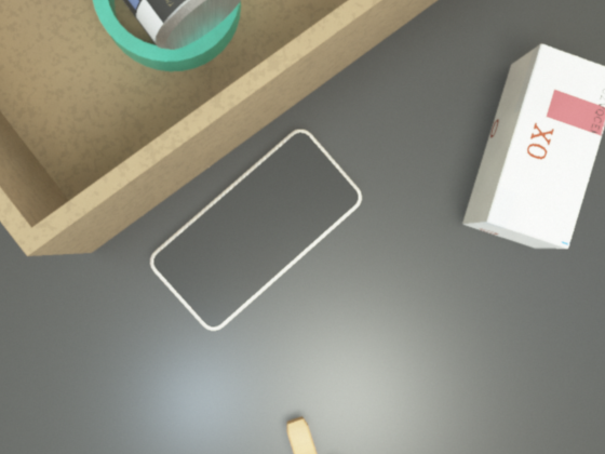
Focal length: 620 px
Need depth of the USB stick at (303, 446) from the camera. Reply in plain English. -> About 42.0 centimetres.
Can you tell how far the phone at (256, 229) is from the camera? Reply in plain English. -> Close to 42.3 centimetres.
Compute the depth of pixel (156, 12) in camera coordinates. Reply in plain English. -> It's 35.0 centimetres away.
